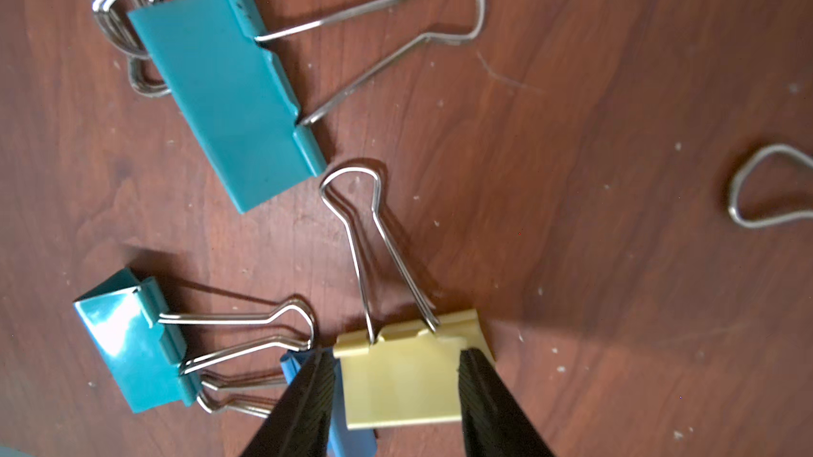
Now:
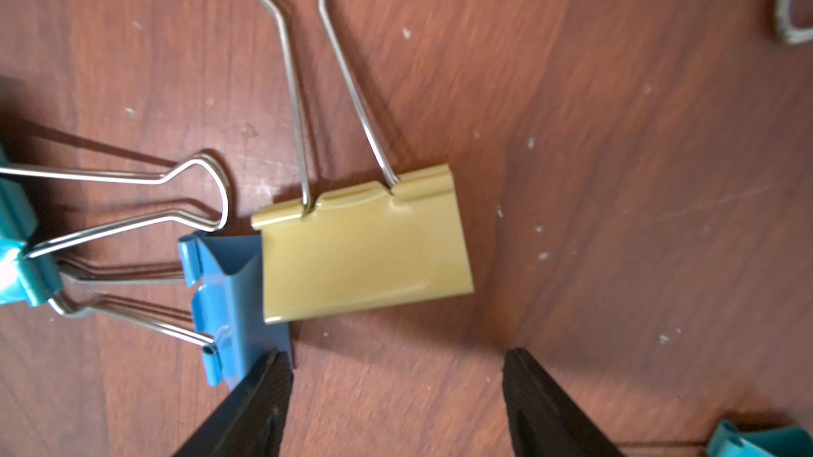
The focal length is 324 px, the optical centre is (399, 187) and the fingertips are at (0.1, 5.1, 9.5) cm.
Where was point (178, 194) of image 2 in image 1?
[277, 323]
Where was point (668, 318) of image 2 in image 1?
[679, 419]
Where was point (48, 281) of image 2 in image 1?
[195, 387]
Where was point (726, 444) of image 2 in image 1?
out of view
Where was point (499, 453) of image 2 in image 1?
out of view
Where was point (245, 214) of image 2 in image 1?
[326, 333]
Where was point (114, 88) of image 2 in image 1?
[234, 258]
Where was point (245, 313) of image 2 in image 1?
[334, 418]
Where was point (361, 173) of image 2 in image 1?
[409, 305]
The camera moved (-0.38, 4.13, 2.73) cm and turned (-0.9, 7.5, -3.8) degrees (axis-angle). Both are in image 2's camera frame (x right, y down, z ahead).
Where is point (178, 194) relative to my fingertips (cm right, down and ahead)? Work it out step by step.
In image 1: (277, 323)
Lens distortion: small, but non-square pixels can throw off triangulation
Depth ≈ 8.9 cm
Right of the camera = (x - centre x) · depth / focal length = (178 - 399) · 8.9 / 324 = -6.1 cm
Down from the camera = (y - centre y) · depth / focal length = (194 - 187) · 8.9 / 324 = 0.2 cm
From the fingertips = (right, down, depth) - fingertips = (-6.1, 0.2, 8.9) - (0.1, 5.1, 9.5) = (-6.2, -4.9, -0.6) cm
Between the fingers? no
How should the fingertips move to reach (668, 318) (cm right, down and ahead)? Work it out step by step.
In image 1: (679, 419)
Lens distortion: small, but non-square pixels can throw off triangulation
Depth ≈ 9.3 cm
Right of the camera ≈ 7.8 cm
Down from the camera ≈ 3.5 cm
From the fingertips = (right, down, depth) - fingertips = (7.8, 3.5, 9.3) - (0.1, 5.1, 9.5) = (7.7, -1.6, -0.2) cm
Between the fingers? no
